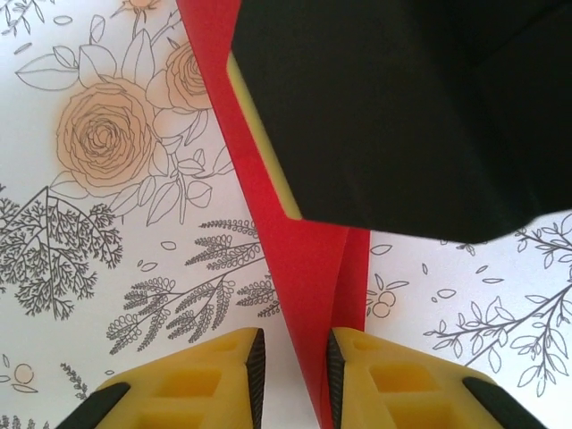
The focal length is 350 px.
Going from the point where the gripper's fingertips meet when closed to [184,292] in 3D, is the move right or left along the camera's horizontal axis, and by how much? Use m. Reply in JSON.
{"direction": "left", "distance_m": 0.037}

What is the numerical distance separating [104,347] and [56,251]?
39 mm

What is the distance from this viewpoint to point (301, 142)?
0.059 metres

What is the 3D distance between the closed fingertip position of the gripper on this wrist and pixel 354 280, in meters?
0.026

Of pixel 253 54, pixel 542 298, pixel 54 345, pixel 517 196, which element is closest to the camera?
pixel 517 196

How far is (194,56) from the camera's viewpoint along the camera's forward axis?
0.397 ft

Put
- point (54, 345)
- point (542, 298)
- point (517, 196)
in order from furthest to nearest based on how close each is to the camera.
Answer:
1. point (54, 345)
2. point (542, 298)
3. point (517, 196)

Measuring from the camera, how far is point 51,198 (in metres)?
0.126

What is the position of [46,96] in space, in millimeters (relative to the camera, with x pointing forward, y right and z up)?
(128, -90, 44)

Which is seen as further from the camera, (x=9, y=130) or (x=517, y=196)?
(x=9, y=130)

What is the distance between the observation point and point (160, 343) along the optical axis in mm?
118

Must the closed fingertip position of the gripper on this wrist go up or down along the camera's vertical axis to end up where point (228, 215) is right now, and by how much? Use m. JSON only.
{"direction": "up", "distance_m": 0.034}

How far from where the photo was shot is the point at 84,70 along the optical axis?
0.416 feet

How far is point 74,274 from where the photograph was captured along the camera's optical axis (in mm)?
124

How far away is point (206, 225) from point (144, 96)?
0.052 meters

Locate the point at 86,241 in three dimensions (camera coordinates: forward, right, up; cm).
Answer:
(12.4, -7.3, -1.0)

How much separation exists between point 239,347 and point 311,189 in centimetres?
4.0

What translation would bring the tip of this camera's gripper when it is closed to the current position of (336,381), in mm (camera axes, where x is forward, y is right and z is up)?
(-9, 10, -6)

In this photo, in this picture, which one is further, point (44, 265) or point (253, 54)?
point (44, 265)

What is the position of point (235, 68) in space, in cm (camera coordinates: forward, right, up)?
(6.6, -1.0, 2.8)

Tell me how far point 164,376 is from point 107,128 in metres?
0.094

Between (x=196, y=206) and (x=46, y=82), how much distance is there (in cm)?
7.6

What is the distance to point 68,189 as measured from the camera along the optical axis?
12.5 centimetres

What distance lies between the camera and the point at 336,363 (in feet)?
0.271

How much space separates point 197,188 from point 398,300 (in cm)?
7.5

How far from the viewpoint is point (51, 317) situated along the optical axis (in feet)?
0.407

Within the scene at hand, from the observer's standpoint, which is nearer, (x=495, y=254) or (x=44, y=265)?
(x=495, y=254)
